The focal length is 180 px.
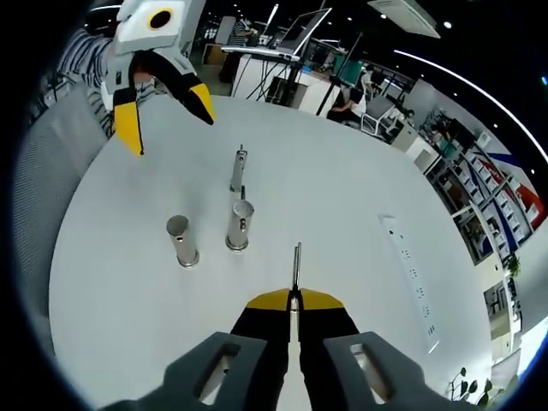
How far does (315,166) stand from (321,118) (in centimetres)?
33.6

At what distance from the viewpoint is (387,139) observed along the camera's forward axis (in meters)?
3.075

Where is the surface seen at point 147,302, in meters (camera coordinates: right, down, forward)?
(-0.136, 0.092, 0.122)

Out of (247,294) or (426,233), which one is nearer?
(247,294)

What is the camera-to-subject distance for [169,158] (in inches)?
9.51

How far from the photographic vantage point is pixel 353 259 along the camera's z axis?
24.3 cm

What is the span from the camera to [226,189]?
0.803 feet

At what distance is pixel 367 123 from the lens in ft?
7.002

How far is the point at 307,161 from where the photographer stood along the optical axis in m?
0.359

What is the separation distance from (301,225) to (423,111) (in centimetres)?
606.5

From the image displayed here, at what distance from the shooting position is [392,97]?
13.393ft

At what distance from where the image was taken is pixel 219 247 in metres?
0.191

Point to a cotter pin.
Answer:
(295, 265)

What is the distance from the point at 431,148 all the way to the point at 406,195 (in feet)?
11.414

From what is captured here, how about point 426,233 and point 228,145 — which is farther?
point 426,233

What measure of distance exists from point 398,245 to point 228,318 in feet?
1.044

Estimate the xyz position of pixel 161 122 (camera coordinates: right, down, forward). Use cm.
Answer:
(-27.0, -19.0, 29.2)

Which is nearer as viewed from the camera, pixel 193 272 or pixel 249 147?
pixel 193 272
